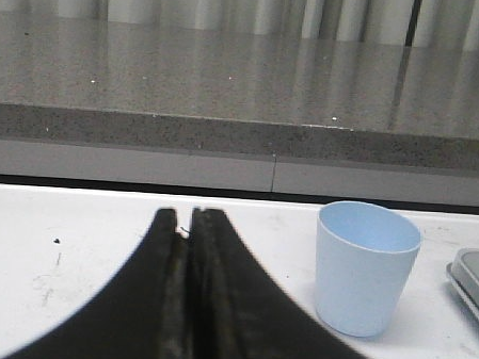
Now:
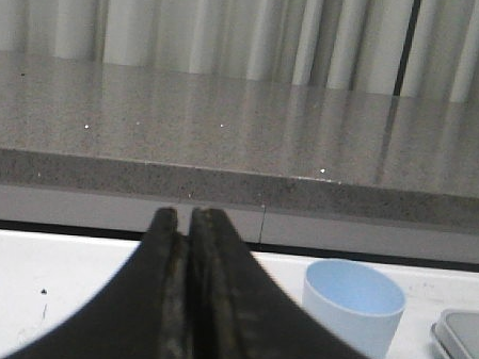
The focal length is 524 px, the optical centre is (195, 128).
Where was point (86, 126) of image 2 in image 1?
[93, 81]
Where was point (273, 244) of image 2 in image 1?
[285, 192]
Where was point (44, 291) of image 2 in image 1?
[57, 240]
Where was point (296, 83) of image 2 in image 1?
[305, 37]
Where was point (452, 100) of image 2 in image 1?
[465, 49]
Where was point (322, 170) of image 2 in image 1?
[334, 118]
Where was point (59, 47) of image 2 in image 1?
[62, 8]
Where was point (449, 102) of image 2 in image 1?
[462, 51]
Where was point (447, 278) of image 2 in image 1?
[462, 222]
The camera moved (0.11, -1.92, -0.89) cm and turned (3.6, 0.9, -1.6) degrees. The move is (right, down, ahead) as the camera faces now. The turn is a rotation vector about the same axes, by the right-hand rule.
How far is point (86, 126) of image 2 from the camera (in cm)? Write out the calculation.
Same point in image 1: (93, 81)
Lens distortion: small
Without the rotation = (93, 81) rotated by (-3.6, -0.9, 1.6) degrees = (86, 111)
Disparity in y = 111 − 126 = -15 px
Pixels from centre = 111 − 128 = -17 px
Depth = (focal length × move down − pixels from centre × move ahead) / disparity = (524 × (-1.92) − (-17) × (-0.89)) / (-15) = (-1006.08 − 15.13) / (-15) = -1021.21 / (-15) = 68.1 cm
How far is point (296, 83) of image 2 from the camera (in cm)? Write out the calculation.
Same point in image 1: (305, 37)
Lens distortion: small
Without the rotation = (305, 37) rotated by (-3.6, -0.9, 1.6) degrees = (298, 74)
Disparity in y = 74 − 83 = -9 px, too small to triangulate
Depth by eye ≈ 115.4 cm
